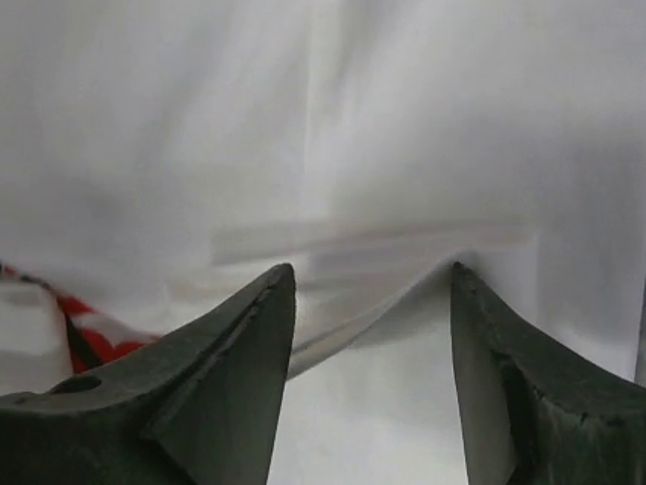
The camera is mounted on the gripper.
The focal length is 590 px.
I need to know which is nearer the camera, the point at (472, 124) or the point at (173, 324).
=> The point at (472, 124)
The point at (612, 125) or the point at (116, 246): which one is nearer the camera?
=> The point at (612, 125)
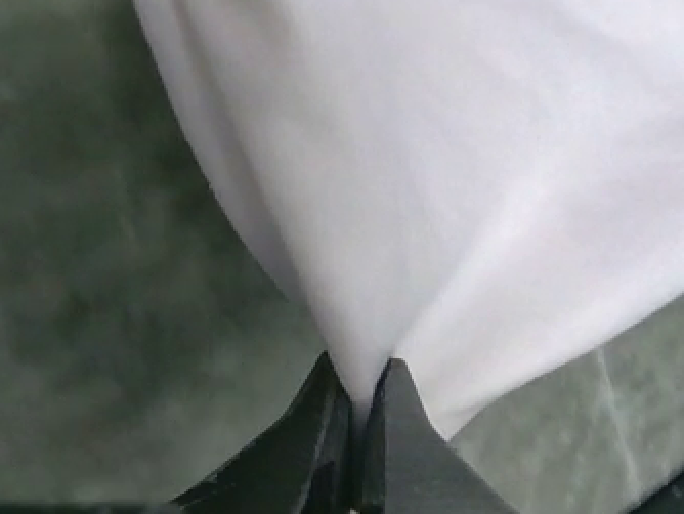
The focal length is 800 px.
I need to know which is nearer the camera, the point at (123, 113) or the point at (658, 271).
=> The point at (123, 113)
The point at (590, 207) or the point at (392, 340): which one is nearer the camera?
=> The point at (392, 340)
